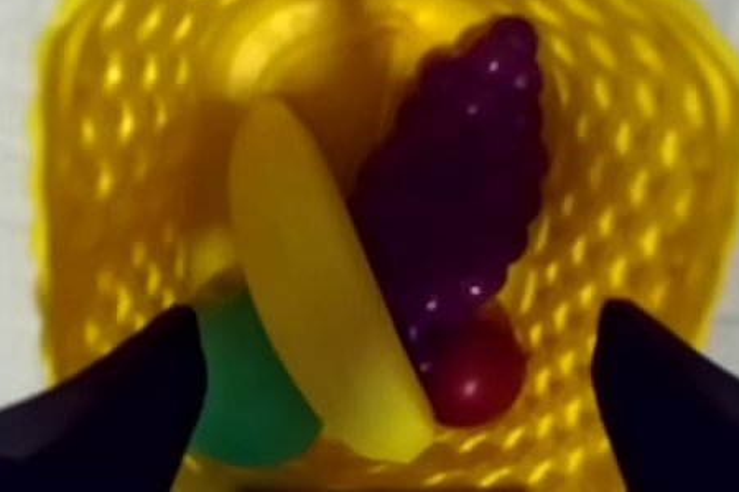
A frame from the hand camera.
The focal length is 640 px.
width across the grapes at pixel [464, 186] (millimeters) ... 55
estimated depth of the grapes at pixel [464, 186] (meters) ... 0.205
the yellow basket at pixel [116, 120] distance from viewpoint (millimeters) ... 153
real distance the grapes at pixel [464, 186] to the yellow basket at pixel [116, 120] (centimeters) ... 10.8
